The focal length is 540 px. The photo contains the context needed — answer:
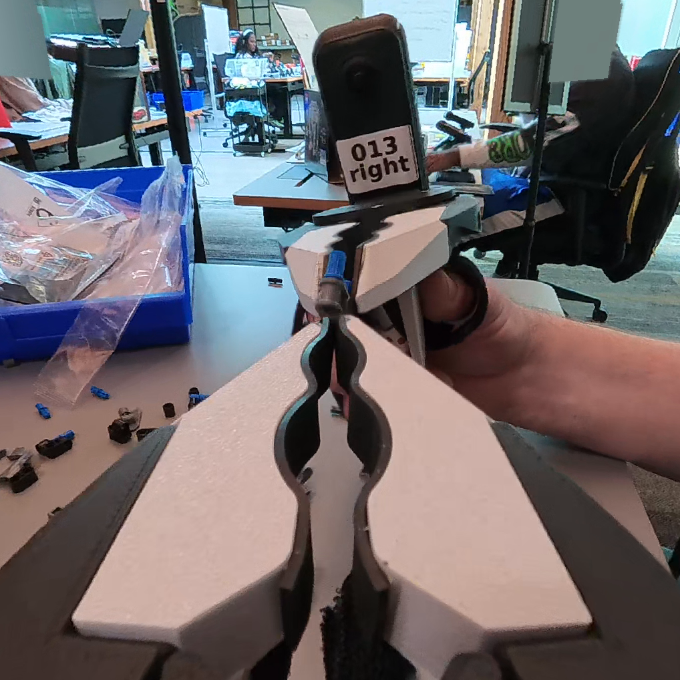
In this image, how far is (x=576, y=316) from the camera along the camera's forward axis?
7.873ft

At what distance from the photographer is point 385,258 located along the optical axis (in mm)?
175

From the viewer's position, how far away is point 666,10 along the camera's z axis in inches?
170.58

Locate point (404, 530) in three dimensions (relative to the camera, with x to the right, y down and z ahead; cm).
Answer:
(0.9, 2.7, 7.4)

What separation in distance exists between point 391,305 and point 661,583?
0.169 metres

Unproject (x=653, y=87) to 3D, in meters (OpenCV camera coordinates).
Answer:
(0.988, -0.780, 1.760)

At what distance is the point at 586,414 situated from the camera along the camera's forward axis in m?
0.312

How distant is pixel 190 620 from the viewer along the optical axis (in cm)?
6.1

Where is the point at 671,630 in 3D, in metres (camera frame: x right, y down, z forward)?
(0.039, 0.034, 0.061)

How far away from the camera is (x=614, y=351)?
0.310 metres

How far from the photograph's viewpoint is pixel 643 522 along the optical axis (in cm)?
28.1

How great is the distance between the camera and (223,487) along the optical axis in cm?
8.1

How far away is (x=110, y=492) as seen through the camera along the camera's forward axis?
0.261 feet
